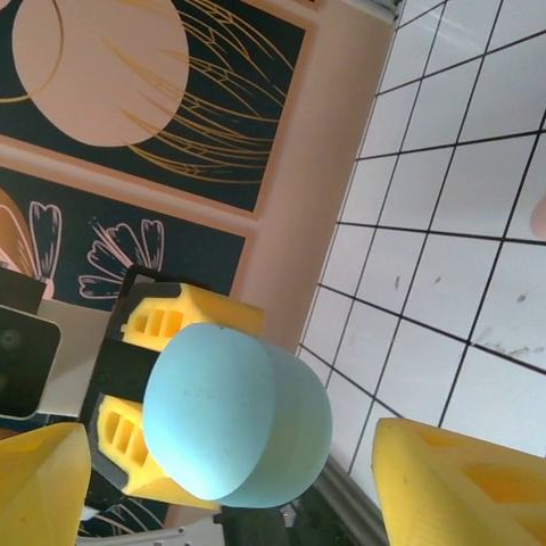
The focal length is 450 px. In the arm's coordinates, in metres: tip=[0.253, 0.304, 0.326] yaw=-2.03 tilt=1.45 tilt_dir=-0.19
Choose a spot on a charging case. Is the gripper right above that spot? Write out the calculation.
Charging case: pixel (233, 414)
Going straight down, the gripper lands at: (265, 450)
Gap right in the image ~ -0.004 m
Gap up in the image ~ 0.009 m
Image right, in the arm's axes = (cos(yaw), sin(yaw)) = (cos(-2.03), sin(-2.03)) = (-0.443, -0.896)
Image up, in the arm's axes = (-sin(yaw), cos(yaw)) = (0.896, -0.443)
Move = gap right * image right + gap up * image up = -0.004 * (-0.443, -0.896) + 0.009 * (0.896, -0.443) = (0.010, 0.000) m
Target = tip + move = (0.253, 0.304) + (0.010, 0.000) = (0.263, 0.304) m
Length of the move = sqrt(0.010**2 + 0.000**2) = 0.010 m
Lined up (within 0.02 m)? 0.010 < 0.02, so yes
